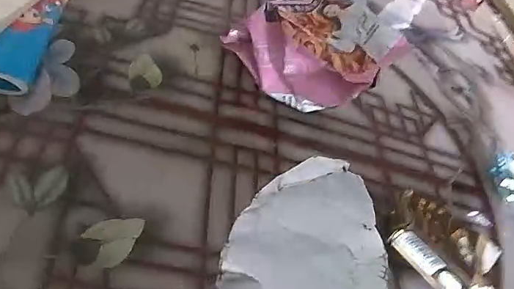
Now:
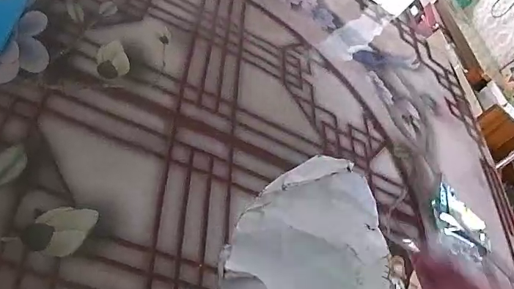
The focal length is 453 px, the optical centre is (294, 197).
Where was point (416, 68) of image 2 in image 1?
[459, 39]
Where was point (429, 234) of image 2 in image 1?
[493, 202]
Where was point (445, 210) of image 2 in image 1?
[507, 176]
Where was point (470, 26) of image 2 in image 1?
out of view
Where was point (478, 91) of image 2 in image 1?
out of view
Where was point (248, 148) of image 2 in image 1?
[293, 139]
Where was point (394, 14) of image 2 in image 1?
out of view
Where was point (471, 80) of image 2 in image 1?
out of view
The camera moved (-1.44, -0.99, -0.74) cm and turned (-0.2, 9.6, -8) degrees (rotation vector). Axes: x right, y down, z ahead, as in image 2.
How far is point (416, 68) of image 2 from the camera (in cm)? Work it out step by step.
Match in image 1: (459, 39)
Lens distortion: too large to triangulate
Depth: about 63.0 cm
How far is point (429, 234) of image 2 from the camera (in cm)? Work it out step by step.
Match in image 1: (493, 202)
Lens distortion: too large to triangulate
Depth: about 40.3 cm
